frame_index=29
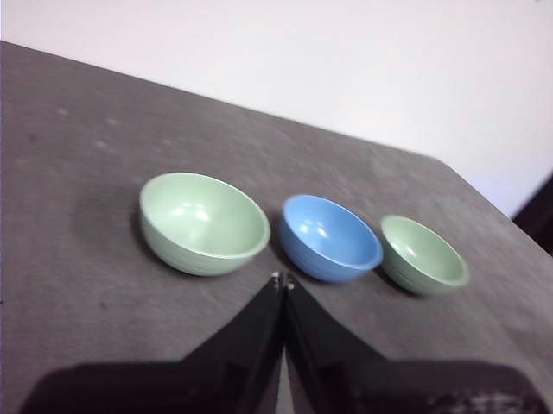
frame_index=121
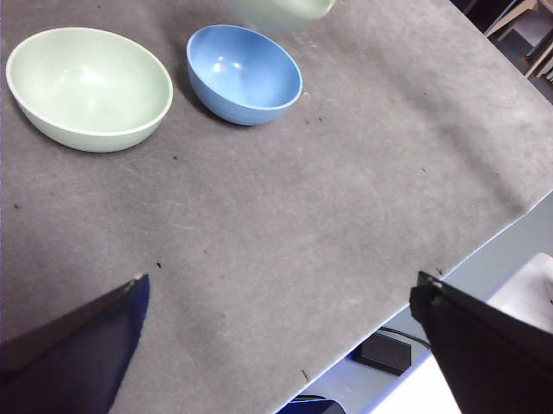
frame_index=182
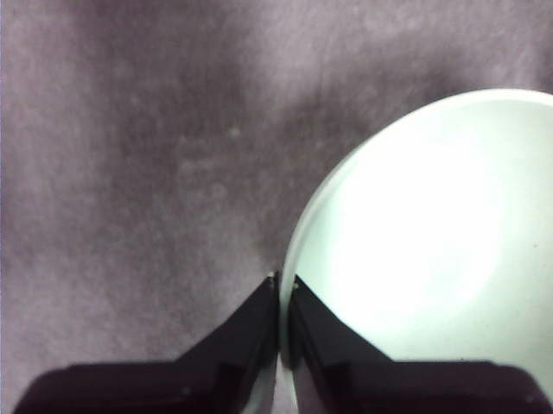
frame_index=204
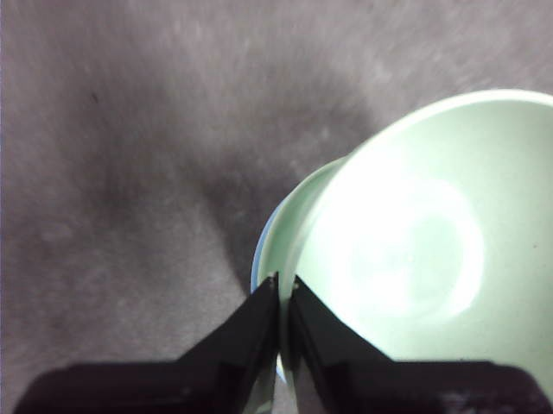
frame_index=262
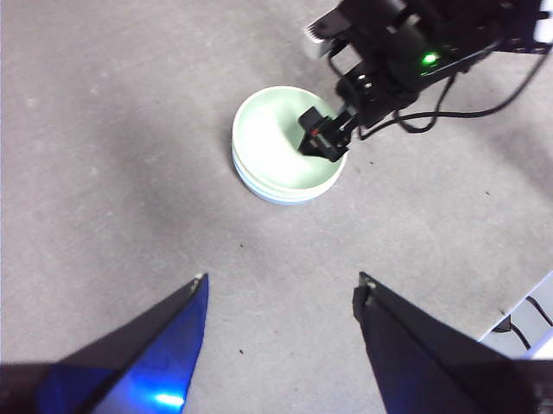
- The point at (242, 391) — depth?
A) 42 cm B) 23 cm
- A
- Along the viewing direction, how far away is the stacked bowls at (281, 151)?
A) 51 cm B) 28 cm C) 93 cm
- A
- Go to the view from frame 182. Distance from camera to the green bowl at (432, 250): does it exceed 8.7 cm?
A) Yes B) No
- A
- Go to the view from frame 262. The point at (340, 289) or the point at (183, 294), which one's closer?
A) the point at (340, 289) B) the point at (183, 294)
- B
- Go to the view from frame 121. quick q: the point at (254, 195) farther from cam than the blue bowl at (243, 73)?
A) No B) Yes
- A
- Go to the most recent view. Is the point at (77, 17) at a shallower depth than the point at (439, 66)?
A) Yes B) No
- B
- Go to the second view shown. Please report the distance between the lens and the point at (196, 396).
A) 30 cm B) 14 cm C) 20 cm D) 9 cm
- A
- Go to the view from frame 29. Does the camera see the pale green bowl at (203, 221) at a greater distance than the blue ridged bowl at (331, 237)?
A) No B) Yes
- A
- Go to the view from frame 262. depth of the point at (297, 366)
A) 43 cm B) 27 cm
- A
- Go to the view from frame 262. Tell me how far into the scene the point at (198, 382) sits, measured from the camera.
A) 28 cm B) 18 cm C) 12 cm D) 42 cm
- D
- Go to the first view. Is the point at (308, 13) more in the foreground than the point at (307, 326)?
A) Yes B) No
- B
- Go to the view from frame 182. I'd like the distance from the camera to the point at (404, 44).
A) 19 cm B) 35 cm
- A
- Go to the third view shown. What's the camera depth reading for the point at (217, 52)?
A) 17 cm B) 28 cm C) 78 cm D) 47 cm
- A
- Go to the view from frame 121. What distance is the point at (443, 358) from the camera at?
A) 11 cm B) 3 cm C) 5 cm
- A
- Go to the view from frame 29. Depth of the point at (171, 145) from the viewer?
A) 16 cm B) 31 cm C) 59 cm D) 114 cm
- C
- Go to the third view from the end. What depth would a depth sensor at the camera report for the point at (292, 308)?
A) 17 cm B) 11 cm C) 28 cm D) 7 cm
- B
